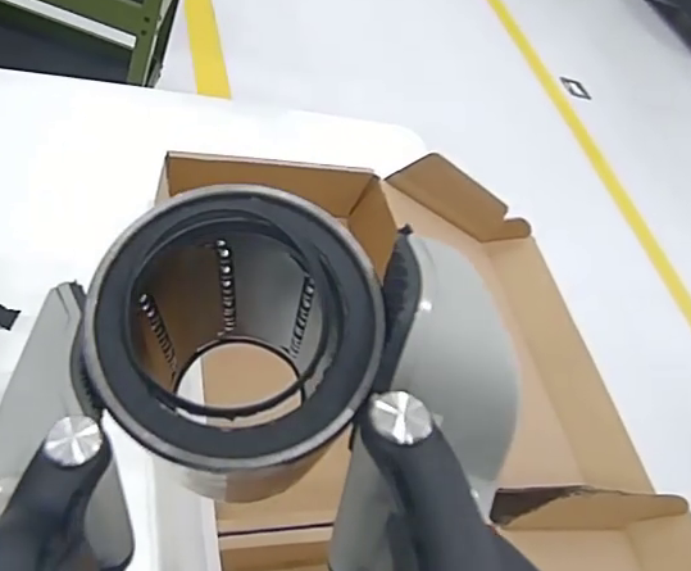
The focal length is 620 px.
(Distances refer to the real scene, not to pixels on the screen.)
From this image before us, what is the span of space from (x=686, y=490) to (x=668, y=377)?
303mm

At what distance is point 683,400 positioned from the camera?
1618 millimetres

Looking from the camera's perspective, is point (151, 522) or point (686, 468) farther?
point (686, 468)

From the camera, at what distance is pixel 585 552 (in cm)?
50.2

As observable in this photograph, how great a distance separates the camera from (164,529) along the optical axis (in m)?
0.406

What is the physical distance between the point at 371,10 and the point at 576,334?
1.828 m

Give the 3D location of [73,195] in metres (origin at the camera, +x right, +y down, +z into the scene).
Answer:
(-0.253, -0.082, 0.534)

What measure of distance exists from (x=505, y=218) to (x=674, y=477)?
3.443 feet

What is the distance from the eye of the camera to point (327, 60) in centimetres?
190.1

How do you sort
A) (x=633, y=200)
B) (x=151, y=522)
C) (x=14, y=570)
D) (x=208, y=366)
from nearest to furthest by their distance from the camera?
(x=14, y=570)
(x=151, y=522)
(x=208, y=366)
(x=633, y=200)

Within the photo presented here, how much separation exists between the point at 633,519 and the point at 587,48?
2588 mm

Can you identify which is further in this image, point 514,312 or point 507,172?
point 507,172

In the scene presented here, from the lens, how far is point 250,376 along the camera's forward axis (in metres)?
0.500

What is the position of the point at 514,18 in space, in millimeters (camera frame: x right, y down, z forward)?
(682, -1100, 2607)

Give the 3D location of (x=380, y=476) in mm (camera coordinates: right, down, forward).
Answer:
(4, 27, 88)

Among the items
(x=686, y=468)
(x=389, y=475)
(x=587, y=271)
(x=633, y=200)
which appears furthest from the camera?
(x=633, y=200)

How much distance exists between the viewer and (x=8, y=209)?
500mm

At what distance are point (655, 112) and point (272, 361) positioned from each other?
254.1 centimetres

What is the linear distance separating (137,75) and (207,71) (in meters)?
0.616

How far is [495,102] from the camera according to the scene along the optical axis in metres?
2.137

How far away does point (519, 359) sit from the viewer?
2.100ft

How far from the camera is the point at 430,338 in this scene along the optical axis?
10.3 cm

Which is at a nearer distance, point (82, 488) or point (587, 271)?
point (82, 488)
